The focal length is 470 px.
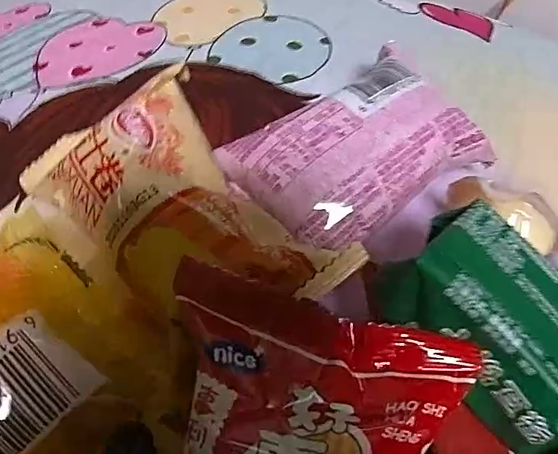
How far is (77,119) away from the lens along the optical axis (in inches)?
7.09

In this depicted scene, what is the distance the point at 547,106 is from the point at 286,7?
0.515ft

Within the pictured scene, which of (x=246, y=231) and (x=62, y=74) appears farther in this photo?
(x=62, y=74)

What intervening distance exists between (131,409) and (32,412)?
2.3 centimetres

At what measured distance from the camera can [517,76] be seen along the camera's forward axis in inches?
9.47

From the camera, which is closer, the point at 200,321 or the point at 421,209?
the point at 200,321

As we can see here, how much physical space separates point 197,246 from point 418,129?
8.7 cm

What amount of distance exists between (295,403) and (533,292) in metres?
0.07

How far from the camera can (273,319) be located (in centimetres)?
8.8

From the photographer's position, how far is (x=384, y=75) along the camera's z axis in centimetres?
15.9

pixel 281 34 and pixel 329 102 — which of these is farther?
pixel 281 34

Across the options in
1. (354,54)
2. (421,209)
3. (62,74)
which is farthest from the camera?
(354,54)

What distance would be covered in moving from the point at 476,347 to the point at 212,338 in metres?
0.05

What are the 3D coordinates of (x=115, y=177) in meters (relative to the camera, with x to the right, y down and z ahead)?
(-0.042, -0.014, 0.114)

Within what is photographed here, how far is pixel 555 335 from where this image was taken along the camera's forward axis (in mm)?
97

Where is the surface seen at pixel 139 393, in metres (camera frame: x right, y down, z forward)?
(-0.032, 0.037, 0.096)

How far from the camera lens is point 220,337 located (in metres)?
0.09

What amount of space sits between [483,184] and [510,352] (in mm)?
67

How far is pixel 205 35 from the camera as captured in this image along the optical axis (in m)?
0.22

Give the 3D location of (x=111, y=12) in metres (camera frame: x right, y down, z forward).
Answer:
(-0.091, -0.126, 0.233)

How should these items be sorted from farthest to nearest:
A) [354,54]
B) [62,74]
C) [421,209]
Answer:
[354,54]
[62,74]
[421,209]

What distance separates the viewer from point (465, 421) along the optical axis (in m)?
0.10

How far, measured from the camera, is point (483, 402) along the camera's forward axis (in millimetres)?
100
